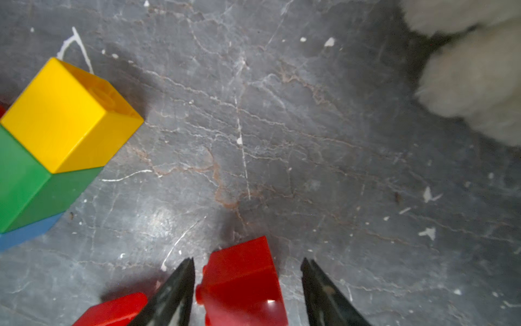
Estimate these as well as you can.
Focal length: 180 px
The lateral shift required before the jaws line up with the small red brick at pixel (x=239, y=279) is 0.6 centimetres left.
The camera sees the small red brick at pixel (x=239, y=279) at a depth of 9.2 centimetres.
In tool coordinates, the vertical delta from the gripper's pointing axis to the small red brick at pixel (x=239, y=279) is 0.2 centimetres down.
